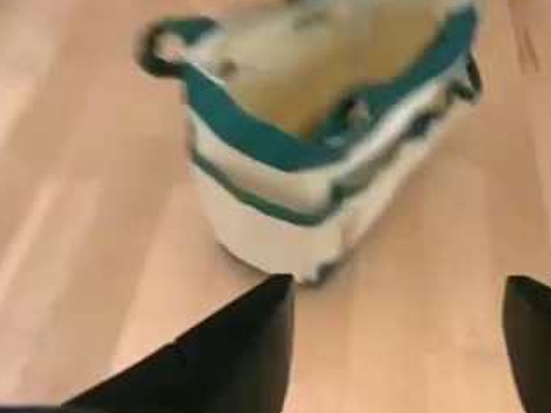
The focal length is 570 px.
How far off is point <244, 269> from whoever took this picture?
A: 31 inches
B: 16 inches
B
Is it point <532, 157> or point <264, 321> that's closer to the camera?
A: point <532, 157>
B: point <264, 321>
B
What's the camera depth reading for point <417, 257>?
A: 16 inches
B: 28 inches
A
